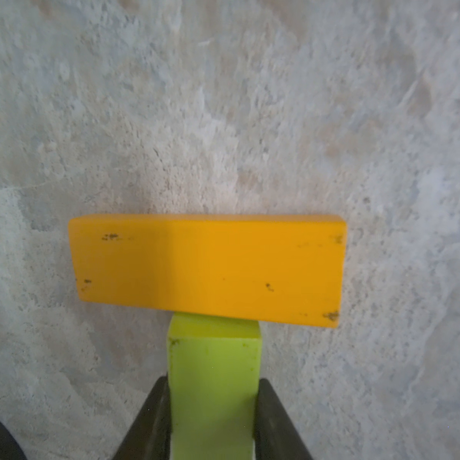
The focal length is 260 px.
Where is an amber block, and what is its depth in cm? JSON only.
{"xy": [209, 266], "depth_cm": 7.6}
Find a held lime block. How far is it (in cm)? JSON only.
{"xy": [214, 370], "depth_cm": 7.7}
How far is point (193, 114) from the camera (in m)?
0.083
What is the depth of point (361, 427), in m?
0.095
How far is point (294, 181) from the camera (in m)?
0.081
